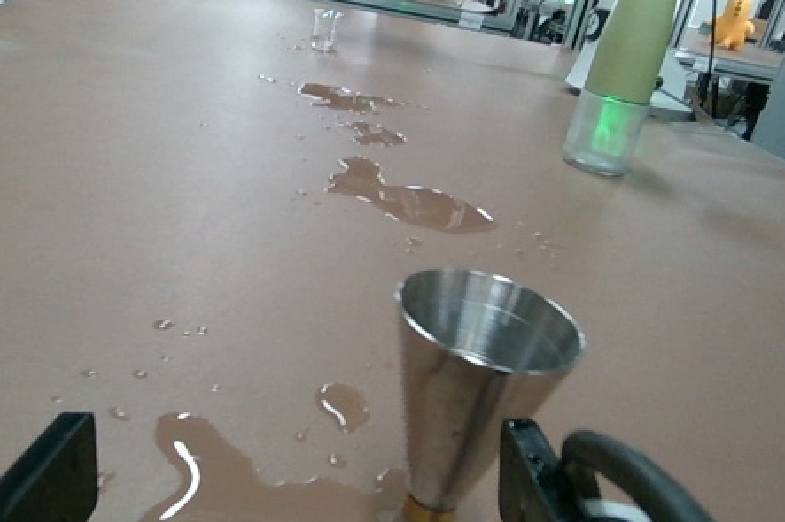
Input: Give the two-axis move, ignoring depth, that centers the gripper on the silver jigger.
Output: right by 4.1 cm / up by 2.3 cm
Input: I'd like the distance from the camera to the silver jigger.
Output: about 15.3 cm
